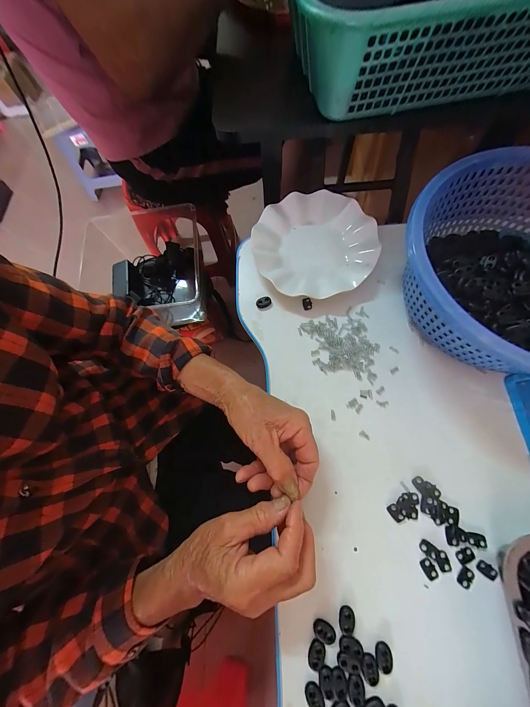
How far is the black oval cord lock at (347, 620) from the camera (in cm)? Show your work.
Opposite edges: (347, 605), (346, 635)
Real size ≈ 3.0 cm
Apparent size = √((347 − 346)² + (635 − 605)²) = 30 px
Focal length ≈ 250 px
Distance = focal length × real size ÷ apparent size = 250 × 3.0 ÷ 30 = 25.0 cm
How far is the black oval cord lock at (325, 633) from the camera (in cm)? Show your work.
Opposite edges: (313, 622), (335, 641)
Real size ≈ 2.7 cm
Apparent size = √((335 − 313)² + (641 − 622)²) = 29 px
Distance = focal length × real size ÷ apparent size = 250 × 2.7 ÷ 29 = 23.3 cm
